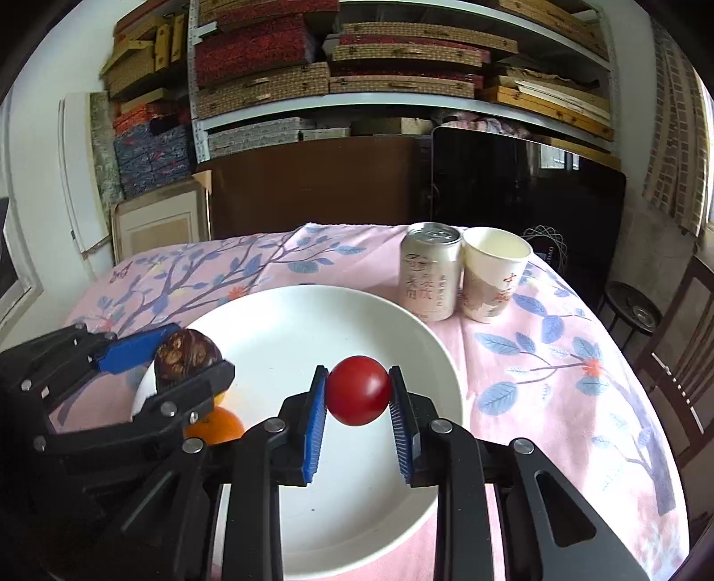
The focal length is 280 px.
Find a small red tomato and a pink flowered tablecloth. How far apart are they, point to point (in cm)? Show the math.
Small red tomato: pixel (359, 390), depth ≈ 10.5 cm
Pink flowered tablecloth: pixel (558, 357), depth ≈ 21.2 cm
Difference in the image plane ≈ 19.3 cm
Depth difference = 21.2 - 10.5 = 10.7 cm
Total distance = sqrt(difference in the image plane^2 + depth difference^2) = sqrt(19.3^2 + 10.7^2) = 22.1 cm
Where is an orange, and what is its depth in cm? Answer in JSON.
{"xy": [219, 427], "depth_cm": 14.4}
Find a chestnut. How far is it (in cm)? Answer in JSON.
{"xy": [185, 357], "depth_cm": 11.8}
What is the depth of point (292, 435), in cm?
7.7
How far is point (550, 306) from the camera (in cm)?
26.9
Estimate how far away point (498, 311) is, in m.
0.260
